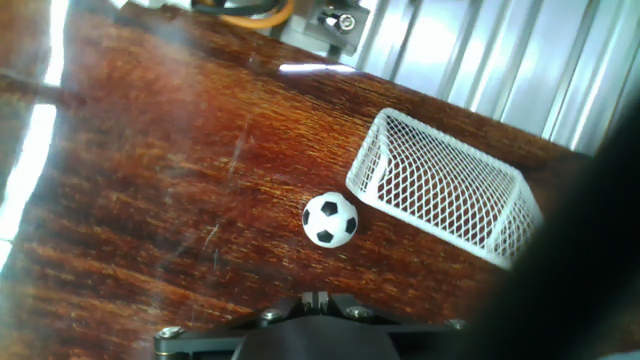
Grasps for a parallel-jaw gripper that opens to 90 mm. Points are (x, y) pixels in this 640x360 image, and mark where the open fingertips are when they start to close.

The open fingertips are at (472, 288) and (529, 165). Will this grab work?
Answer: Yes

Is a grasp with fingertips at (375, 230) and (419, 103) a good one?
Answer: Yes

